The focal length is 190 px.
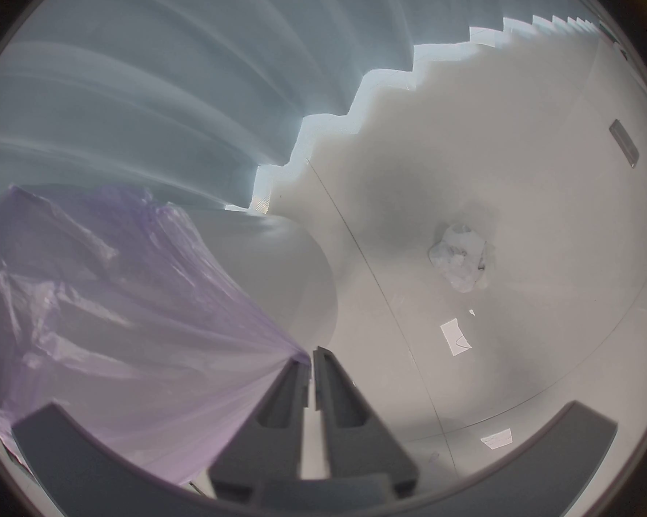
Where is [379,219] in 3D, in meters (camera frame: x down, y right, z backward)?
(-0.075, 0.110, -0.359)

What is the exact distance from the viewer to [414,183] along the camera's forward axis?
12.82 inches

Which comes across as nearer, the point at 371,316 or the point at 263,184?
the point at 371,316

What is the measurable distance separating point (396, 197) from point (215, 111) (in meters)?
0.375

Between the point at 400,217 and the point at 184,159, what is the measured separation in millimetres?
476

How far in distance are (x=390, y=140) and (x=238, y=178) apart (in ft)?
1.279

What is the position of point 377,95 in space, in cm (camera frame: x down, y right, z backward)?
(-39.9, 13.7, -36.5)

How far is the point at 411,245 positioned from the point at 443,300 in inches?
4.52

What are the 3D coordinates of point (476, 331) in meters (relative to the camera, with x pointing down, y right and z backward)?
(0.124, 0.266, -0.260)

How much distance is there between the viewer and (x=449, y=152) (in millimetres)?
291

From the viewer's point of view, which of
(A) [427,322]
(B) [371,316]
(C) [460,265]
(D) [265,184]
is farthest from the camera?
(D) [265,184]

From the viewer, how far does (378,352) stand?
34.4cm

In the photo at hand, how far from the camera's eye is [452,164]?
0.289m

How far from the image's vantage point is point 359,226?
0.379m

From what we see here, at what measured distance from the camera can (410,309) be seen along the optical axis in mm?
322

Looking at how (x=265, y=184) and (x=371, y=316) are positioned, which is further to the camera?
(x=265, y=184)

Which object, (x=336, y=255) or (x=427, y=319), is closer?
(x=427, y=319)

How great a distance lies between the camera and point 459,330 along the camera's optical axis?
27.5 cm

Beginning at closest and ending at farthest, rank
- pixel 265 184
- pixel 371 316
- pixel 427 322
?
pixel 427 322 < pixel 371 316 < pixel 265 184

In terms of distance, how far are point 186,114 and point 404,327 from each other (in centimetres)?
58.6

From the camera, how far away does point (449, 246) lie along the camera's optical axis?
0.861 feet

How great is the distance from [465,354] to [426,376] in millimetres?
84

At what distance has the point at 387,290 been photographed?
0.347 metres
